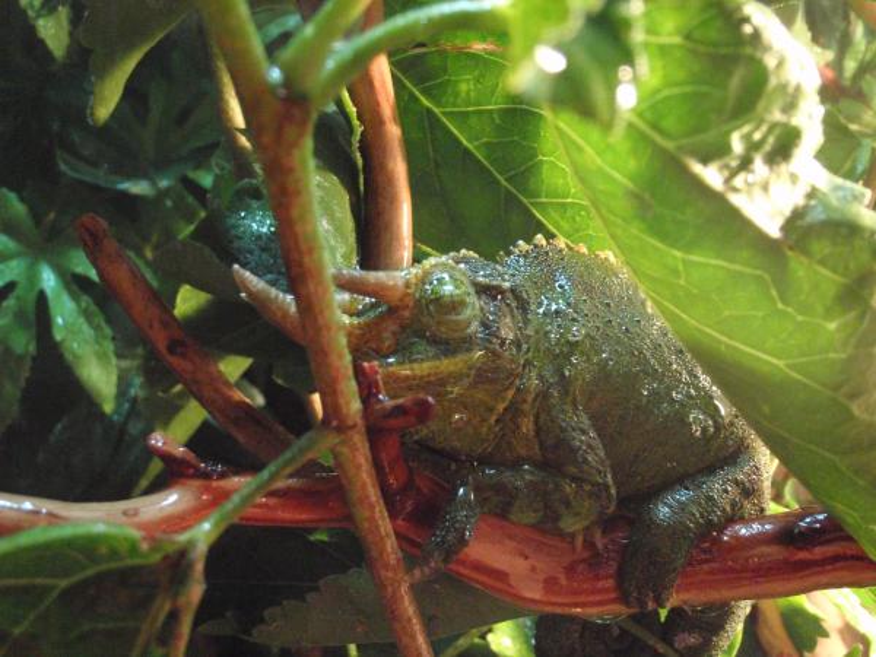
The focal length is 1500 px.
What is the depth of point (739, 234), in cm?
23.3
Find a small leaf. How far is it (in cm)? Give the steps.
Pixel: (367, 613)
Edges: (253, 631), (521, 611)
Size in the image = sqrt((521 - 253)^2 + (631 - 611)^2) = 269 px
Actual size ≈ 5.7 cm
Depth = focal length * actual size / size in the image = 1500 * 5.7 / 269 = 31.8 cm
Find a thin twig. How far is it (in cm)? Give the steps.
Pixel: (178, 346)
Edges: (79, 221), (272, 457)
Size in the image = sqrt((272 - 79)^2 + (457 - 221)^2) = 305 px
Actual size ≈ 6.0 cm
Depth = focal length * actual size / size in the image = 1500 * 6.0 / 305 = 29.5 cm
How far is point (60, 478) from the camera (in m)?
0.412
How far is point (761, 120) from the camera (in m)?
0.219
